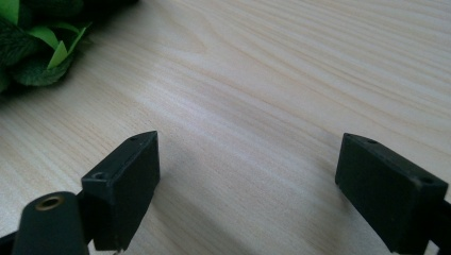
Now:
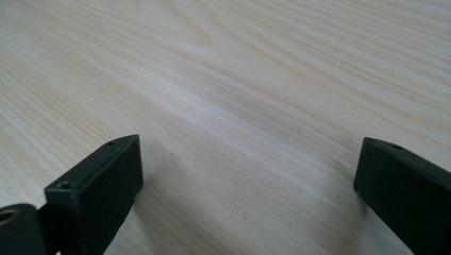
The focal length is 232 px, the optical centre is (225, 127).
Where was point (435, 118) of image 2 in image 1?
[423, 121]
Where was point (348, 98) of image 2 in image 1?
[339, 103]
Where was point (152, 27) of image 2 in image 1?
[149, 36]
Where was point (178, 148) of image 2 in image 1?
[174, 153]
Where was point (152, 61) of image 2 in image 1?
[149, 69]
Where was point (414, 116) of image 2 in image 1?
[403, 119]
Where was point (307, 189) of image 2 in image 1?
[300, 192]
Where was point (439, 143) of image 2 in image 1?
[427, 146]
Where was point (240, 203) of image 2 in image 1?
[235, 206]
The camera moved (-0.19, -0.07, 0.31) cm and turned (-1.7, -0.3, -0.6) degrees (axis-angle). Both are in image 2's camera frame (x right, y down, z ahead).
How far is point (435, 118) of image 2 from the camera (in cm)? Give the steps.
In image 1: (423, 121)
Lens distortion: small
With the camera's turn undone = (423, 121) rotated by (1.7, 0.3, 0.6) degrees = (425, 116)
Shift in x = 425 - 435 = -10 px
Pixels from centre = 425 - 225 = 200 px
Depth = (focal length × move right - pixels from centre × move ahead) / shift = (232 × (-0.19) - 200 × 0.31) / (-10) = (-44.08 - 62) / (-10) = -106.08 / (-10) = 10.6 cm
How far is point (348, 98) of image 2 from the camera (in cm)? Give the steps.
In image 1: (339, 103)
Lens distortion: small
With the camera's turn undone = (339, 103) rotated by (1.7, 0.3, 0.6) degrees = (341, 97)
Shift in x = 341 - 348 = -7 px, too small to triangulate
Estimated depth ≈ 11.9 cm
